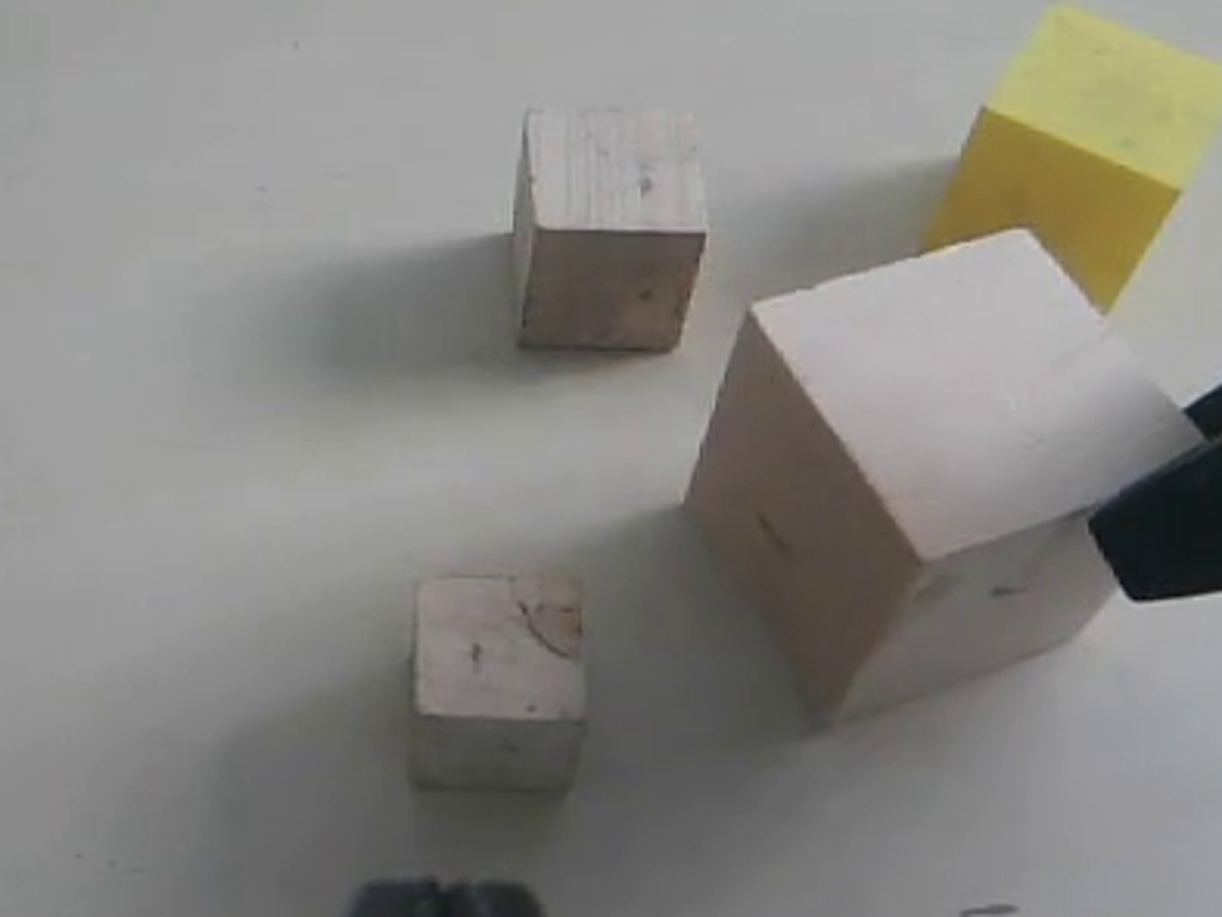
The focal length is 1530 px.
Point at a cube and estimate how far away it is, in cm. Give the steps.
Position in the image: (928, 418)
Edges: (739, 580), (1118, 342)
Size in the image = √((1118 - 739)² + (580 - 342)²) = 448 px
Physical size ≈ 10.6 cm
Distance from the camera = focal length · physical size / size in the image = 1530 · 10.6 / 448 = 36.2 cm
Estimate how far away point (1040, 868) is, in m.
0.378
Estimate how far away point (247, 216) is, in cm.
48.4
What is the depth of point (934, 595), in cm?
34.7
